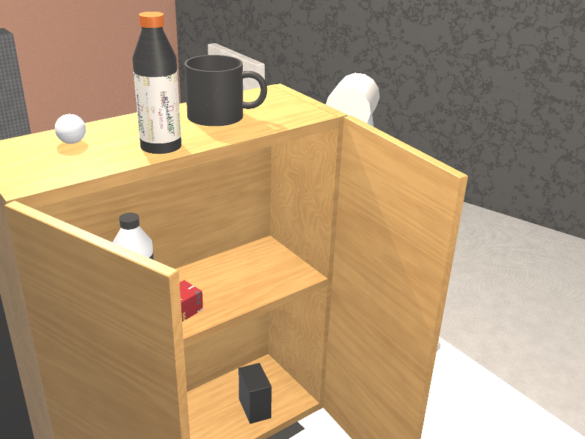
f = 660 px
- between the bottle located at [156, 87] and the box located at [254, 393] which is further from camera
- The box is farther.
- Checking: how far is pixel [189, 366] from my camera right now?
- About 130 centimetres from the camera.
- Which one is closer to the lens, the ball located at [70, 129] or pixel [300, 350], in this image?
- The closer one is the ball located at [70, 129].
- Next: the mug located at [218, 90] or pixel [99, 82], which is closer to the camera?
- The mug located at [218, 90] is closer to the camera.
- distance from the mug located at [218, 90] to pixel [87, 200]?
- About 27 centimetres apart.
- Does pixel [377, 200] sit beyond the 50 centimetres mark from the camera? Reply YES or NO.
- YES
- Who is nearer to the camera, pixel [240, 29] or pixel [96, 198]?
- Pixel [96, 198] is closer to the camera.
